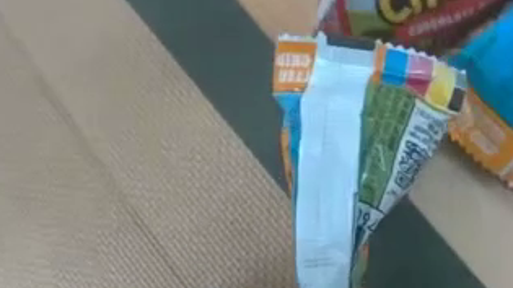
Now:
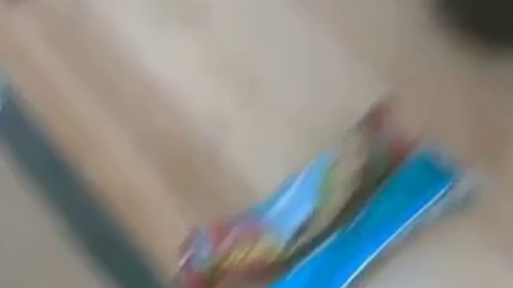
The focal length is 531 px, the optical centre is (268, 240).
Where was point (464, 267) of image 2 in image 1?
out of view
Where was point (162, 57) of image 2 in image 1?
out of view
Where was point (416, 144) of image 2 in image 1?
out of view
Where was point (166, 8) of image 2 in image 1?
out of view
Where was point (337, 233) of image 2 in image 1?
out of view
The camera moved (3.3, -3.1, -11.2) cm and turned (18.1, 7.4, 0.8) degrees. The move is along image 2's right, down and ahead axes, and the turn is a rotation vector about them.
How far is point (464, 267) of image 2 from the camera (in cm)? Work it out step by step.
Same point in image 1: out of view, so can't triangulate
Estimated depth ≈ 25.5 cm
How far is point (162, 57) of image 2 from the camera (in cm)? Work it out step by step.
Same point in image 1: out of view, so can't triangulate
Estimated depth ≈ 30.8 cm
